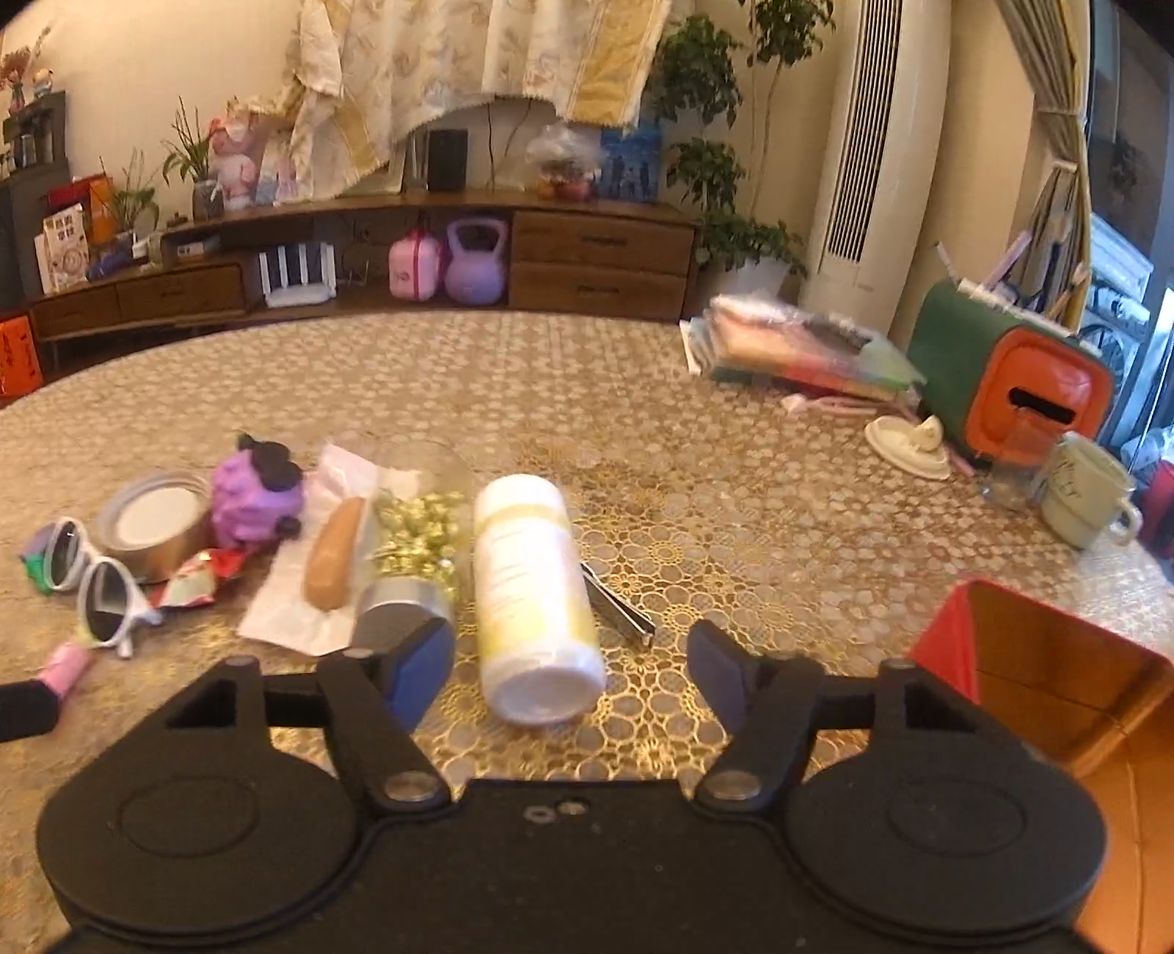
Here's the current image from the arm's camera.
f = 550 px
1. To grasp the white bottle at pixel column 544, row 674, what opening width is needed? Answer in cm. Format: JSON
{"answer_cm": 4.2}
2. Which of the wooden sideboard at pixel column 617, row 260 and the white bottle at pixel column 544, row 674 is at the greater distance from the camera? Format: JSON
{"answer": "wooden sideboard"}
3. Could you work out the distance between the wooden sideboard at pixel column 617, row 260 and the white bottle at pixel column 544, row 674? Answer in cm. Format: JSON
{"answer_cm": 143.8}
